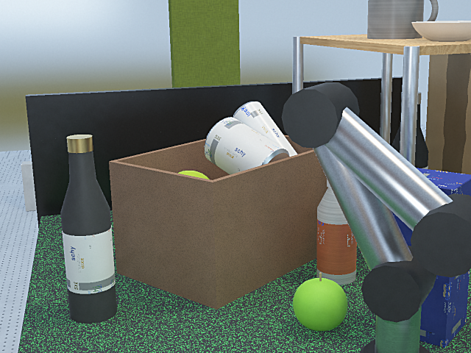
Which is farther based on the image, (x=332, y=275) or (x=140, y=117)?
(x=140, y=117)

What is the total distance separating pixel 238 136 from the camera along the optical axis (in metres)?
0.941

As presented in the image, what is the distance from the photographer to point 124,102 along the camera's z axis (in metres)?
1.302

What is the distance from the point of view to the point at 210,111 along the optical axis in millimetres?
1346

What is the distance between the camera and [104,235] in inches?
32.02

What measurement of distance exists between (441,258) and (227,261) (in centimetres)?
35.8

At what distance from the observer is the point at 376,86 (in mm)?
1415

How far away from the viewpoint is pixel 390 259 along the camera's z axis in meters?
0.630

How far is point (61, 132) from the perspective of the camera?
50.71 inches

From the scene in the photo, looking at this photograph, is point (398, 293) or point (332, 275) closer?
point (398, 293)

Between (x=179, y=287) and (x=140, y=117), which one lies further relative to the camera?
(x=140, y=117)

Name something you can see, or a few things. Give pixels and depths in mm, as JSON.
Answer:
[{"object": "bottle", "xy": [335, 242], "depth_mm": 910}, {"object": "can", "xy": [240, 147], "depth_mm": 931}]

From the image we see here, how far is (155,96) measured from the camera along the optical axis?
1313 millimetres

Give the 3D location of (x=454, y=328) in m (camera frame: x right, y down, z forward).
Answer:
(0.253, 0.176, 0.768)

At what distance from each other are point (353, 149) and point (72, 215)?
14.31 inches

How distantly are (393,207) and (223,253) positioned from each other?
312mm

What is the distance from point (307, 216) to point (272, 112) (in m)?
0.433

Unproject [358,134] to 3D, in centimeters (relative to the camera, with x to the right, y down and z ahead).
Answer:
(11.3, -3.9, 61.1)
